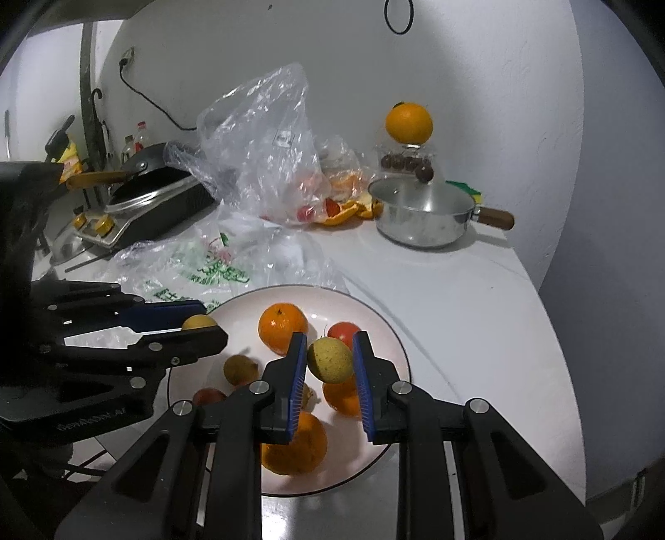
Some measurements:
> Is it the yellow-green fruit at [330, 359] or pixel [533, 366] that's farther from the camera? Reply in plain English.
Pixel [533, 366], I'd say.
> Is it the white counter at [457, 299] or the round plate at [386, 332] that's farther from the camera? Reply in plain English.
The white counter, I'd say.
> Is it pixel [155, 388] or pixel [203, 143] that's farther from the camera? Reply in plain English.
Pixel [203, 143], I'd say.
